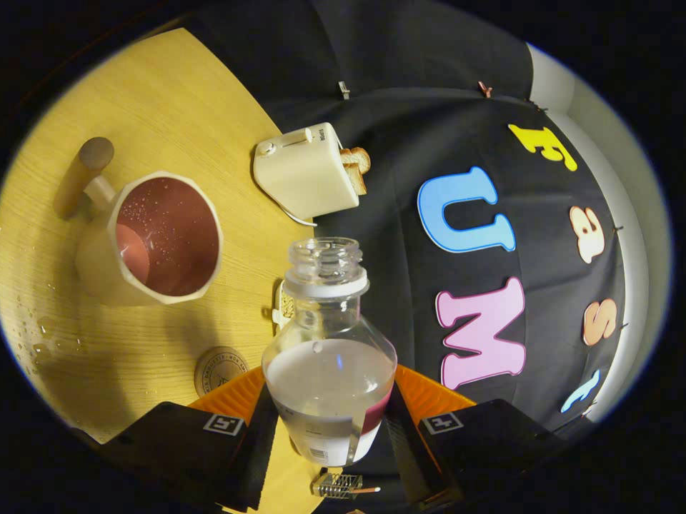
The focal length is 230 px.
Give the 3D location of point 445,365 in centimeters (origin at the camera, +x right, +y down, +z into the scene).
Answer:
(29.3, 34.7, 54.6)

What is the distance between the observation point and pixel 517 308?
536mm

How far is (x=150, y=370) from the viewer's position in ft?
0.42

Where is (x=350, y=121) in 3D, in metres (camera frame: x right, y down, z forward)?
(0.035, -0.608, 0.771)

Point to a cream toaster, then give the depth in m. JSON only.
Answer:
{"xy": [303, 175], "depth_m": 0.368}

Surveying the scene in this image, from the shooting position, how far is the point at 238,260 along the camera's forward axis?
0.32m

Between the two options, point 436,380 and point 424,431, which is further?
point 436,380

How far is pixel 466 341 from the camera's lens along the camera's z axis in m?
0.55

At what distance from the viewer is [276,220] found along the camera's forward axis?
46.2 cm

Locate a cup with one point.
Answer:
(151, 239)

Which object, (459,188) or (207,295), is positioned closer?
(207,295)

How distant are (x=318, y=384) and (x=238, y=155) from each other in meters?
0.45

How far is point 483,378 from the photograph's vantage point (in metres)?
0.51

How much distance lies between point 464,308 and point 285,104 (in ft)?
3.49

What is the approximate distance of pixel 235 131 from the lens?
1.210ft

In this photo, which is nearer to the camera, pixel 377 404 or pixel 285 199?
pixel 377 404

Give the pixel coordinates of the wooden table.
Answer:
(171, 93)

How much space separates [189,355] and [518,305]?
0.77 metres

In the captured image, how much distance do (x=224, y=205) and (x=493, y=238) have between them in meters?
0.69

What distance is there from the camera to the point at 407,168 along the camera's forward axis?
69.5cm

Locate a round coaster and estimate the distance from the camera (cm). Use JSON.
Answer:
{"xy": [219, 370], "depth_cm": 20.4}
